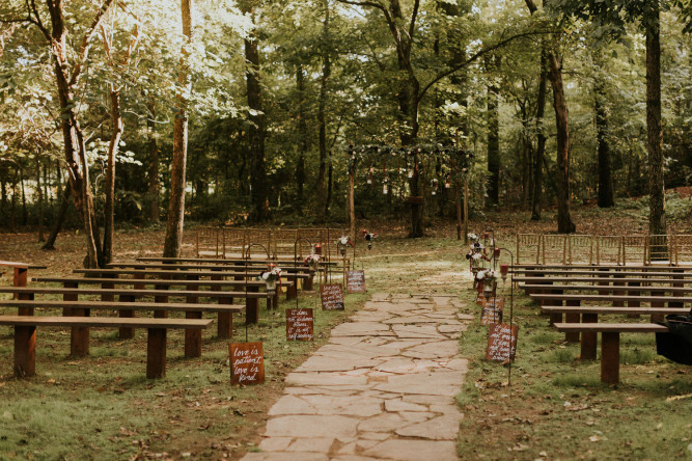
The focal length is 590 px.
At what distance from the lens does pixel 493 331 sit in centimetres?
622

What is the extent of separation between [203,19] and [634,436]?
1545 centimetres

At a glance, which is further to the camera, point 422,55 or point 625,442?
point 422,55

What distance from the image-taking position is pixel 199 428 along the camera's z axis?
431 centimetres

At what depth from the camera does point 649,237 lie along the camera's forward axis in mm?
11648

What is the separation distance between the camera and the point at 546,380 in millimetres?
5504

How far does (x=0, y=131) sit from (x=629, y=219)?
2135 cm

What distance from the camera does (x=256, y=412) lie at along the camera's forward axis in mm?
4676

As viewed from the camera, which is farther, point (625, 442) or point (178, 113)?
point (178, 113)

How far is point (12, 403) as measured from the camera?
15.5 ft

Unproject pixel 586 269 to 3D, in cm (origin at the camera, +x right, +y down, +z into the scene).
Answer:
(411, 66, 1016)

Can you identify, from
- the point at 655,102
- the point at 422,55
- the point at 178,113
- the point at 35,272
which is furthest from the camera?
the point at 422,55

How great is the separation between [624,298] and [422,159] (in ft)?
40.5

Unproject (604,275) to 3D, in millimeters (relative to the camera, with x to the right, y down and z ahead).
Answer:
(4064, 710, 9359)

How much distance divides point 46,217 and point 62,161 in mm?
16490

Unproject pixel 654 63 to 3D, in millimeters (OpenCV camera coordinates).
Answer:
(6348, -3431, 12258)

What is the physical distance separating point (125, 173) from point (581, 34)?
23.8 metres

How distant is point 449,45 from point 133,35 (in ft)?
42.3

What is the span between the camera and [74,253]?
1877 centimetres

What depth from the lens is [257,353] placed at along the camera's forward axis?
546 cm

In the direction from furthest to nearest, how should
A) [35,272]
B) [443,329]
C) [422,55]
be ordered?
[422,55]
[35,272]
[443,329]

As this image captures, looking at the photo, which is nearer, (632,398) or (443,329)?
(632,398)

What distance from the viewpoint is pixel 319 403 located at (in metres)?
4.89
